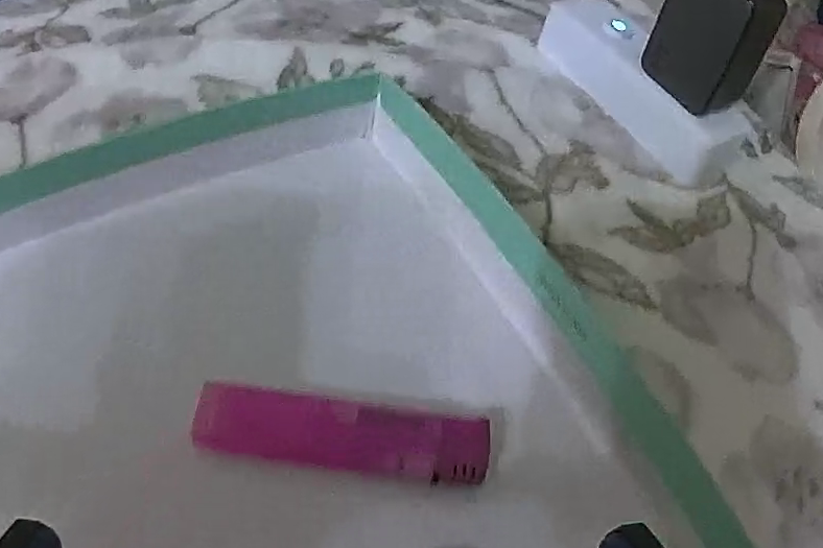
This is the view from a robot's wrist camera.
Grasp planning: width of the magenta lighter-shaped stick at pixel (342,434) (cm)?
2.0cm
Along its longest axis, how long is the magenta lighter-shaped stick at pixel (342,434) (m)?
0.080m
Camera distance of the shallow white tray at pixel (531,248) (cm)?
18.8cm
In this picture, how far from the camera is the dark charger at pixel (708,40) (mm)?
212mm
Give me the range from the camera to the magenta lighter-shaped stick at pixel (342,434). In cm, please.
16.8cm
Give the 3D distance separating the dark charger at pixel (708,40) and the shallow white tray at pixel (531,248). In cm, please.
14.0cm
